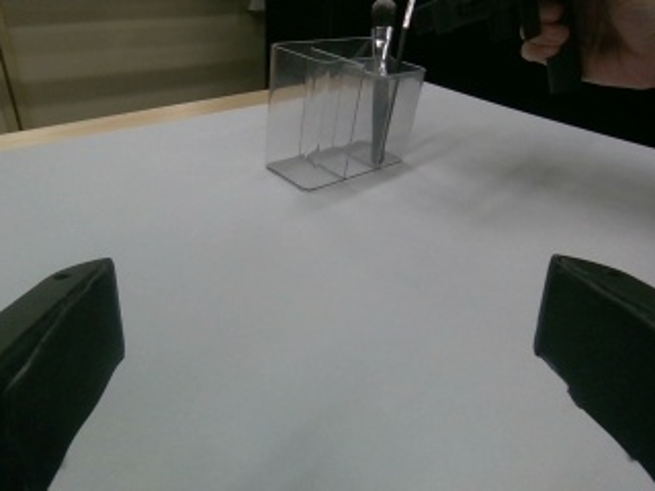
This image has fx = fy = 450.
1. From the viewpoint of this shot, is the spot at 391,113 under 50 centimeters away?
Yes
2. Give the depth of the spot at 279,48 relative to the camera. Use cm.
32.7
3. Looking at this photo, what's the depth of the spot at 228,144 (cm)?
41.5
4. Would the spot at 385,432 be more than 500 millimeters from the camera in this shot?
No
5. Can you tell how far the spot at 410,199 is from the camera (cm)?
37.0
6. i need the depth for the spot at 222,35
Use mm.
1629
